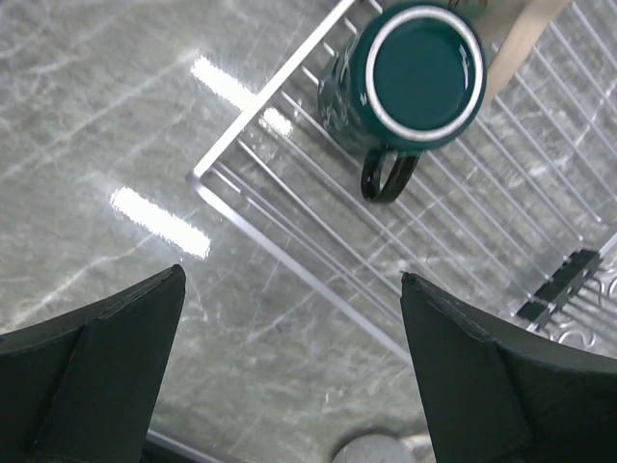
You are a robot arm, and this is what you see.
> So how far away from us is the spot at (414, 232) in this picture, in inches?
About 14.4 in
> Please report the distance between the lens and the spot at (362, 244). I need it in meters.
About 0.360 m
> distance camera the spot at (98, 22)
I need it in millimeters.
About 290 mm
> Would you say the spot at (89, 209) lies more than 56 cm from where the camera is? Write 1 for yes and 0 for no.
0
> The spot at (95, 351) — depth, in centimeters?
About 8.9 cm
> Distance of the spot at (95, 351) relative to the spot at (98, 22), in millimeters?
About 300 mm
